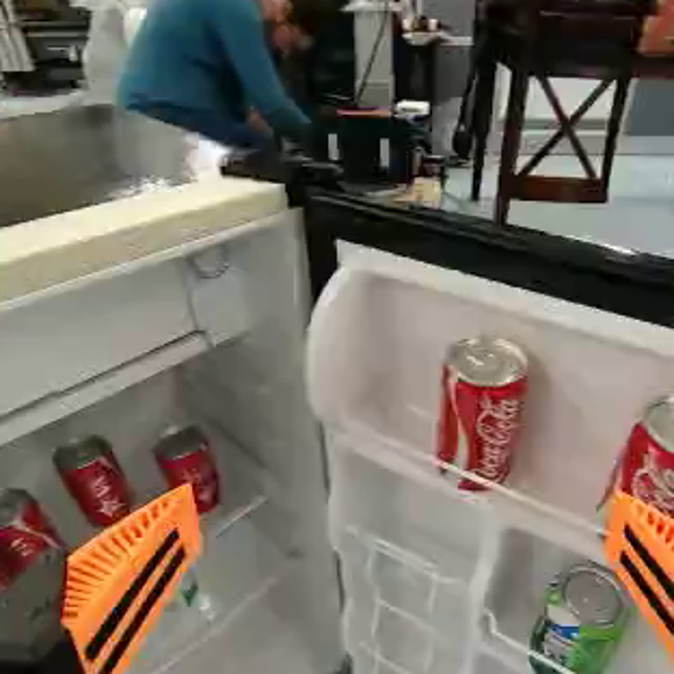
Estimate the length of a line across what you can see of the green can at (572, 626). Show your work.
True span ≈ 5.8 cm
Endpoints: (542, 616), (618, 642)
Span in pixels = √((618 - 542)² + (642 - 616)²) = 80 px
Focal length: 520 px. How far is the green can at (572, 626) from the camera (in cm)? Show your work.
Distance = focal length · true span / span in pixels = 520 · 5.8 / 80 = 37.7 cm
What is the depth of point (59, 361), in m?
0.40
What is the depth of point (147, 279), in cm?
42.4
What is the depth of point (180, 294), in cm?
45.4
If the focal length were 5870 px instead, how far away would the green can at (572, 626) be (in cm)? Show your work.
Distance = focal length · true span / span in pixels = 5870 · 5.8 / 80 = 425.6 cm
